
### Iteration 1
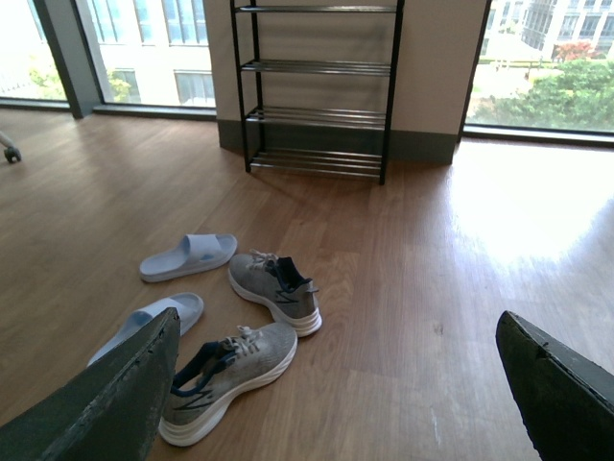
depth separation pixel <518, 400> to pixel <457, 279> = 31.5 inches
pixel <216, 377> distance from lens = 22.7 inches
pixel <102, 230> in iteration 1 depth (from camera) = 42.2 inches

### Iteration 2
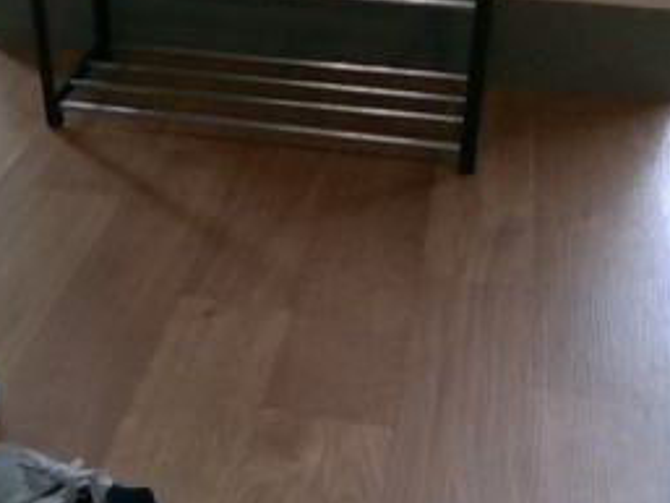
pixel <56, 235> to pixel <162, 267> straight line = 5.0 inches
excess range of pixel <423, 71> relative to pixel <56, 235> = 14.9 inches
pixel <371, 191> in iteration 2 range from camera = 45.4 inches
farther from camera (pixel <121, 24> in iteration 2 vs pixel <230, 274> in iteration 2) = Pixel <121, 24> in iteration 2
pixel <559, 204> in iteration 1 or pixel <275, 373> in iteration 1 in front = Pixel <275, 373> in iteration 1
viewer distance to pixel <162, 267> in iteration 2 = 39.7 inches
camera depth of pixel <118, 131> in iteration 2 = 49.3 inches
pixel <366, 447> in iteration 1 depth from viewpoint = 22.4 inches
